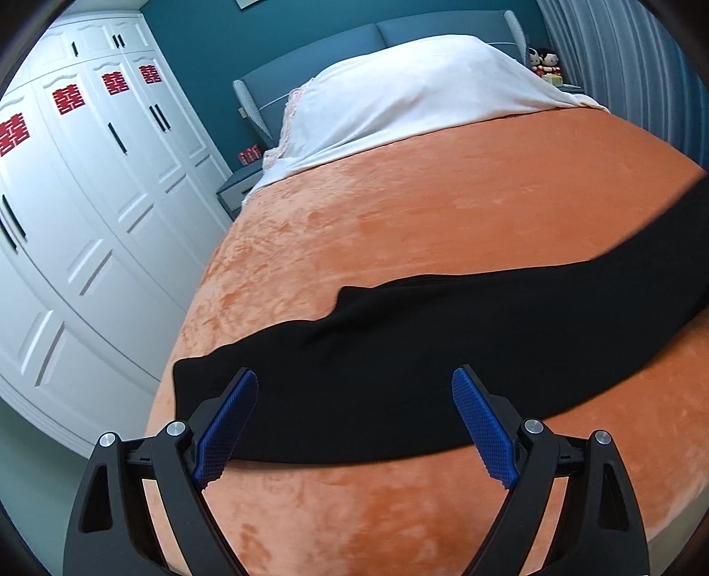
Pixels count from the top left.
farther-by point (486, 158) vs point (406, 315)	24.4 cm
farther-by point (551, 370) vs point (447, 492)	3.3 cm
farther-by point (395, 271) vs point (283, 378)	9.0 cm
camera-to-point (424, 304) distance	33.7 cm
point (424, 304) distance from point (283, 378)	20.1 cm
